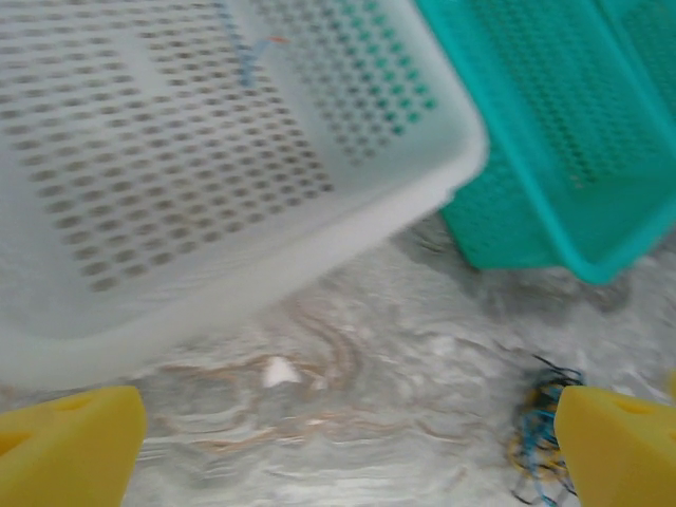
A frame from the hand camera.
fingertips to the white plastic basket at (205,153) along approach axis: 19.8 centimeters
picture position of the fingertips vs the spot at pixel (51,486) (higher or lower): Higher
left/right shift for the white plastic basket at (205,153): Left 9.2 centimeters
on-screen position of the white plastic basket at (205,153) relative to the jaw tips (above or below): Above
